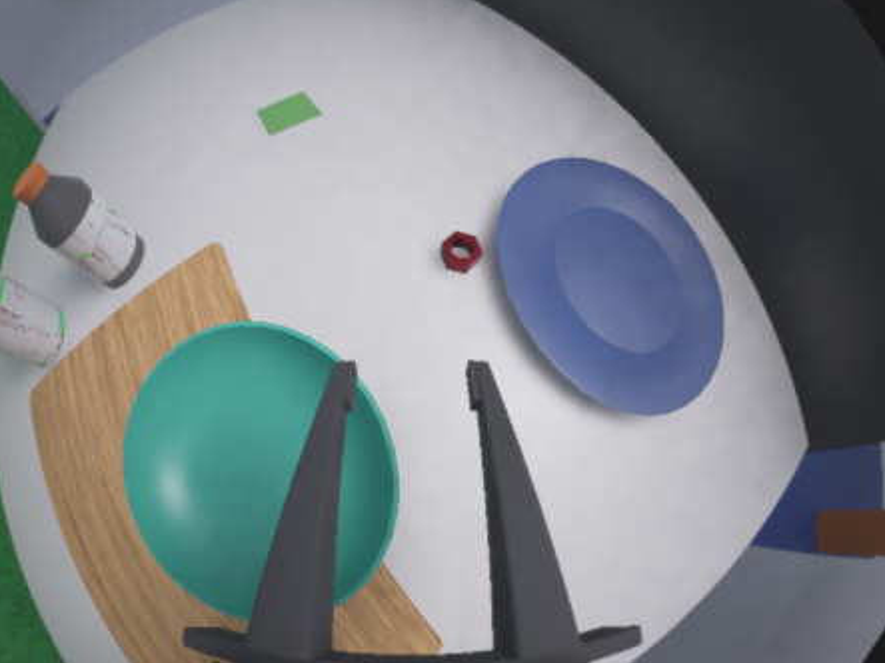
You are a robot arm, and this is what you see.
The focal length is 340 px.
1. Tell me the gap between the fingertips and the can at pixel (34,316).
approximately 34.0 centimetres
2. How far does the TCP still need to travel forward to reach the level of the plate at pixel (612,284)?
approximately 11.7 centimetres
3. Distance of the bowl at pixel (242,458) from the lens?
approximately 19.3 centimetres
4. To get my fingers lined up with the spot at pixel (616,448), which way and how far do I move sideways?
14.6 centimetres to the right
